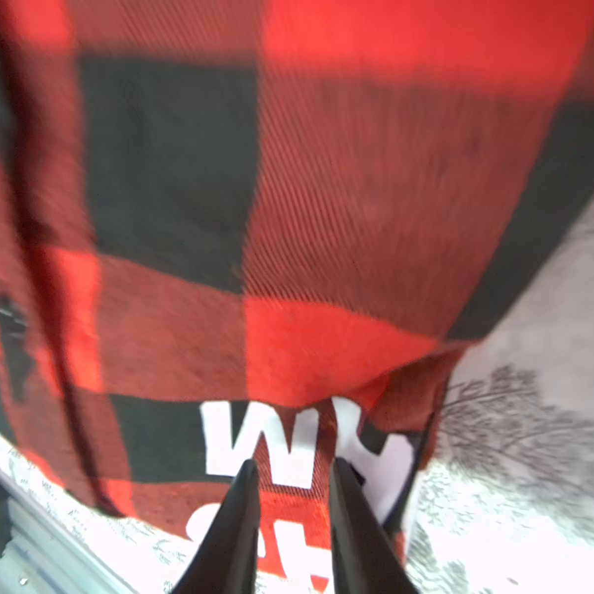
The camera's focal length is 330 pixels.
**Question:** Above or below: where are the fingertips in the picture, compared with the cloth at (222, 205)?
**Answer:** below

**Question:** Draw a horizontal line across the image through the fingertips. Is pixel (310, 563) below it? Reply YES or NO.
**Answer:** YES

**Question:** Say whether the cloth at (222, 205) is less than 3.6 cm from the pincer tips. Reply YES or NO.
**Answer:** NO

